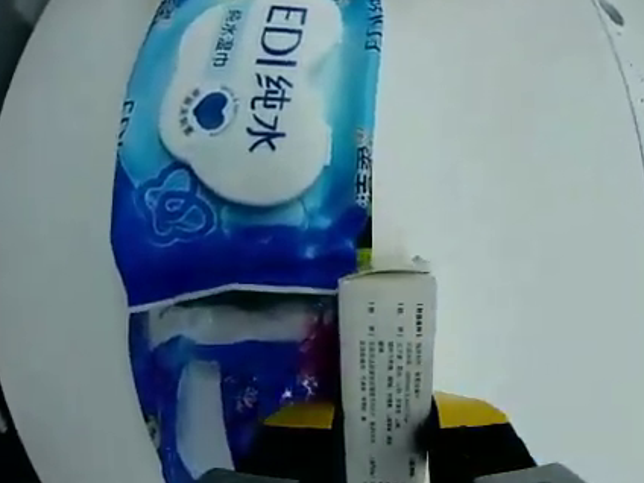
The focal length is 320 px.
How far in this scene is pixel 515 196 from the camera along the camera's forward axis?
15.6 centimetres

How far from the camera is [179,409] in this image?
9.3cm

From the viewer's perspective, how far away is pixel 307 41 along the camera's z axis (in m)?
0.119

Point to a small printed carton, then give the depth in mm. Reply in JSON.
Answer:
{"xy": [388, 406], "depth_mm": 89}

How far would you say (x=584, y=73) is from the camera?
0.161 metres

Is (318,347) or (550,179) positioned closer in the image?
(318,347)

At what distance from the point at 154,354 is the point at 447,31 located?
231 mm

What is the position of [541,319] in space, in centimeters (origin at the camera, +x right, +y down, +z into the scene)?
(12.8, 4.7, 15.3)

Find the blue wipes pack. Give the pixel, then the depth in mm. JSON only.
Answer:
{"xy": [257, 125], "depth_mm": 116}

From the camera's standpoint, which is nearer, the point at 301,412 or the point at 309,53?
the point at 301,412

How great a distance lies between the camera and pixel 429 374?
8.9 centimetres

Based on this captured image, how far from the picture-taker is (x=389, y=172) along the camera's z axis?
0.510 ft

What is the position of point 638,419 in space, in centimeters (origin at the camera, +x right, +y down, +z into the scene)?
(28.7, 17.1, 15.1)

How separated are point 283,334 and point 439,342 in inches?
3.48

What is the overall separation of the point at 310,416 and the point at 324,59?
0.132m

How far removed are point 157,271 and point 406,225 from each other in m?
0.116

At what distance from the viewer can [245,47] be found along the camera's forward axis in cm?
11.6

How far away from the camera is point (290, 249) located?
0.115 metres

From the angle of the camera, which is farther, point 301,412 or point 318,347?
point 318,347
